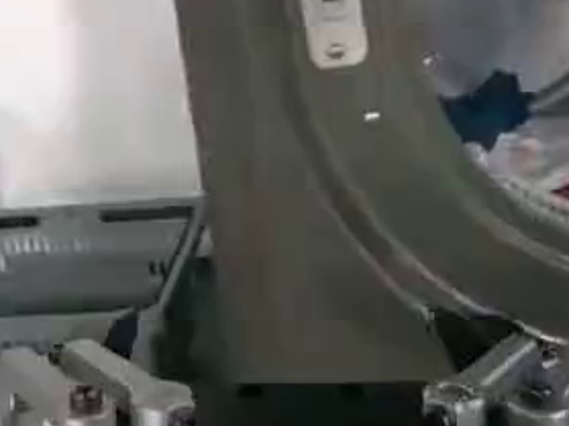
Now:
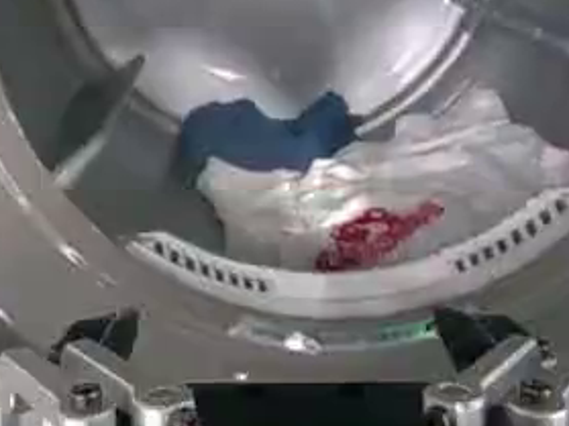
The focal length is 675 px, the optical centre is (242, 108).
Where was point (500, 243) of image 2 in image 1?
out of view
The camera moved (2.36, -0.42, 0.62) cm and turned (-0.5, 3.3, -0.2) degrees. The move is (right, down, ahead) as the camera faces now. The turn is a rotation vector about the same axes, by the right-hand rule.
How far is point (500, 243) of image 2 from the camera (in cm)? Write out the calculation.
In image 1: out of view, so can't triangulate
Estimated depth ≈ 4.8 cm
